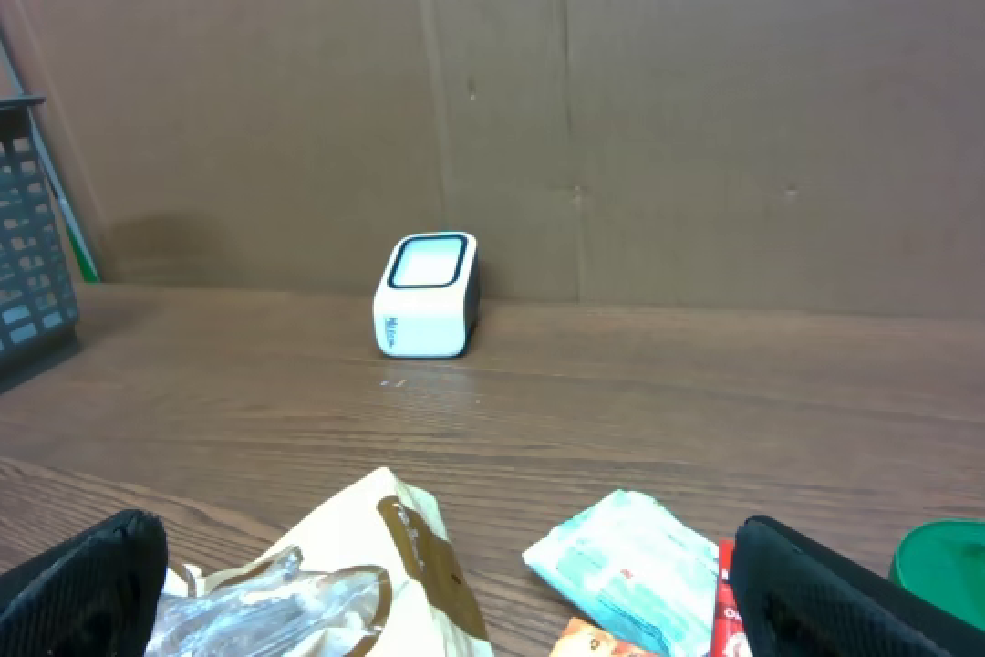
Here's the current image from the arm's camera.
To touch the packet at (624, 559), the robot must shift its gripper 8.5 cm to the right, 15.4 cm down and 14.5 cm forward.
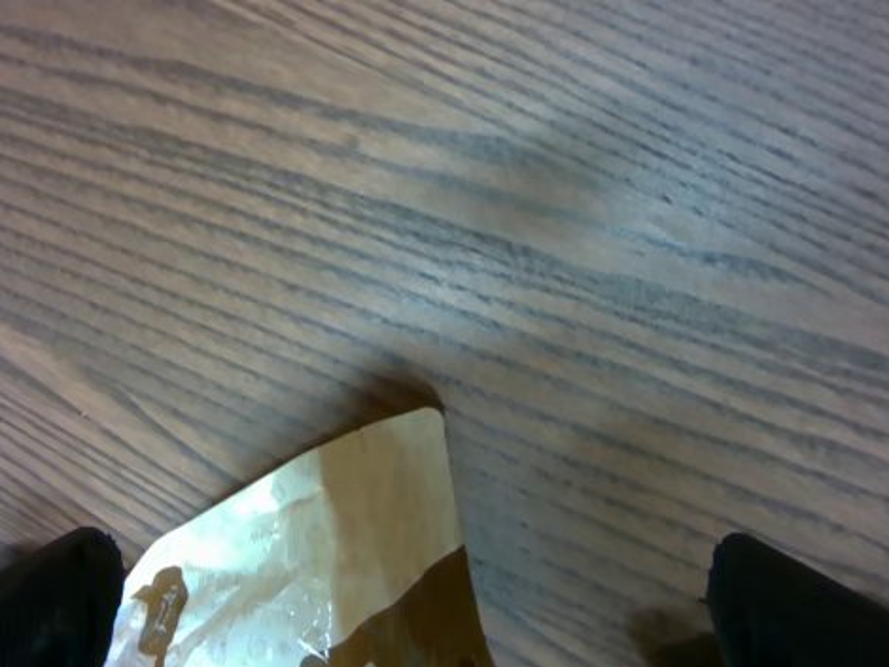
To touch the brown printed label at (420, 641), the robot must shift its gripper 0.1 cm to the right, 6.4 cm down and 3.8 cm forward.
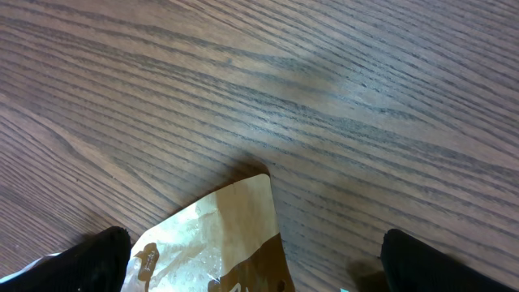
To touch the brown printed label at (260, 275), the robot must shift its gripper 0.2 cm to the right, 6.5 cm down and 3.9 cm forward.
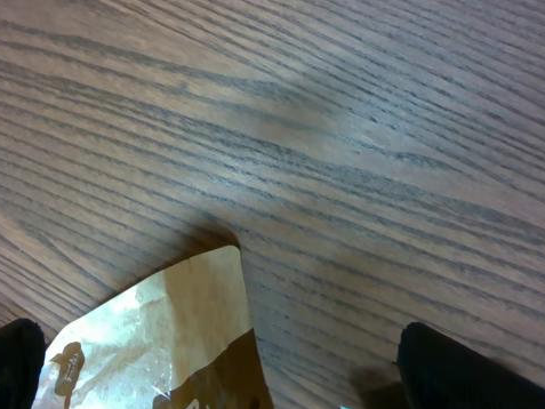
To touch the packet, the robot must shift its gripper 2.6 cm to the left, 4.1 cm down and 3.4 cm forward.
